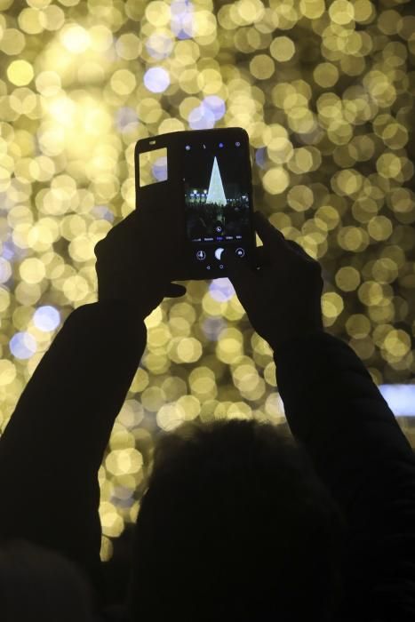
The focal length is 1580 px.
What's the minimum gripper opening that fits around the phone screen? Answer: I'd put it at 0.07 m.
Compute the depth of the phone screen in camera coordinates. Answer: Its depth is about 1.67 m.
